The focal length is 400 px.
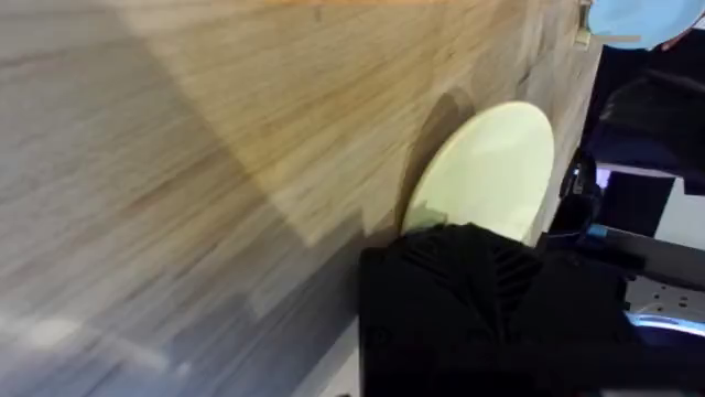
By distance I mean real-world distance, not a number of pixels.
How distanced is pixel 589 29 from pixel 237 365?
0.59m

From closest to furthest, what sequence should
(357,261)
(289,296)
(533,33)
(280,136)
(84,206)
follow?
1. (84,206)
2. (280,136)
3. (289,296)
4. (357,261)
5. (533,33)

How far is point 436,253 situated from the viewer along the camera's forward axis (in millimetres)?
167

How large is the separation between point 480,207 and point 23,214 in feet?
0.61

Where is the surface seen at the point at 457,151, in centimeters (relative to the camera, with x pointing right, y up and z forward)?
(5.0, 2.3, 18.5)

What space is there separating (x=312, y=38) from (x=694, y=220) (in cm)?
262.3

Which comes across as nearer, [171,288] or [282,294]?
[171,288]

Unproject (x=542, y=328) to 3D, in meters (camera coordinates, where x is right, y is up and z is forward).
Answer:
(0.063, -0.041, 0.132)

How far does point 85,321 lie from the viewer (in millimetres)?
76

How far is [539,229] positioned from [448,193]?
1.900 ft

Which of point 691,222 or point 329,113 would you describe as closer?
point 329,113

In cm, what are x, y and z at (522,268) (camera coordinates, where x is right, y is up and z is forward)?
(6.9, -2.6, 16.1)

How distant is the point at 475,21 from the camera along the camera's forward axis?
20.6 centimetres

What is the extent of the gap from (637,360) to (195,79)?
0.13m

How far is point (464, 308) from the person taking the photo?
0.453ft

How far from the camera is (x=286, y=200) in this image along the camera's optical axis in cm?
11.6

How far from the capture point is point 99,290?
0.253ft

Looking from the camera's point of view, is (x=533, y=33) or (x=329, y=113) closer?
(x=329, y=113)

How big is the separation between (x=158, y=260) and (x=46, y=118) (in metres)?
0.04

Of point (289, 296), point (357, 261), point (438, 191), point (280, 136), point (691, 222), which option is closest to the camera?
point (280, 136)

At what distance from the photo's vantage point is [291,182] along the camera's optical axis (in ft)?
0.38

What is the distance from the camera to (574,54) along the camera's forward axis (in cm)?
53.3

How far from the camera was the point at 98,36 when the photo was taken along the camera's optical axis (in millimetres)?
66
